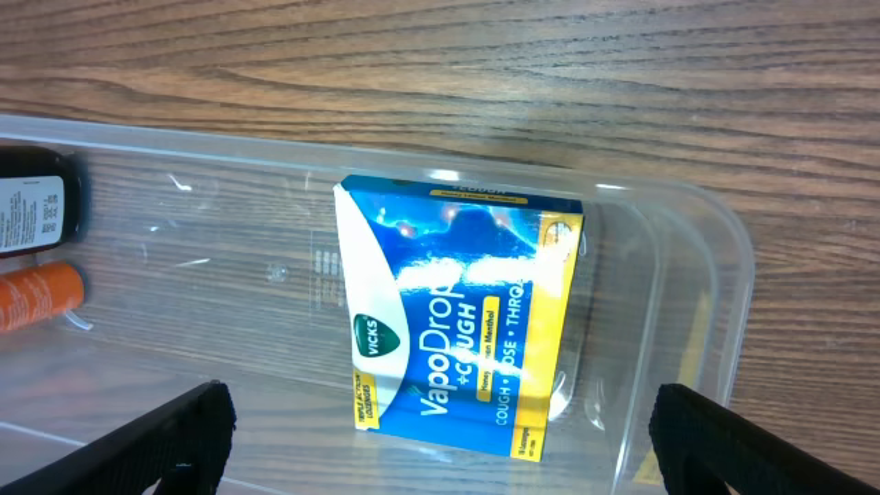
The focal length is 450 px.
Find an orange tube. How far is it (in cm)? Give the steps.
Position in the image: (41, 289)
Opposite edges: (32, 268), (44, 318)
Size in the image = sqrt((44 - 32)**2 + (318 - 268)**2) = 51 px
Physical size ~ 2.6 cm
Depth = focal length * physical size / size in the image = 450 * 2.6 / 51 = 22.9 cm
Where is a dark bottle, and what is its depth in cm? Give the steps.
Position in the image: (41, 187)
Opposite edges: (40, 147), (40, 249)
Size in the image = 249 - 147 = 102 px
Physical size ~ 4.9 cm
Depth = focal length * physical size / size in the image = 450 * 4.9 / 102 = 21.6 cm
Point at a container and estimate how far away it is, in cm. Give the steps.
Position in the image: (206, 255)
Opposite edges: (87, 303), (742, 335)
Size in the image = sqrt((742 - 87)**2 + (335 - 303)**2) = 656 px
Physical size ~ 32.9 cm
Depth = focal length * physical size / size in the image = 450 * 32.9 / 656 = 22.6 cm
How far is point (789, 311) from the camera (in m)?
0.18
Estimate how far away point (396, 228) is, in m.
0.15
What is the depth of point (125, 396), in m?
0.26
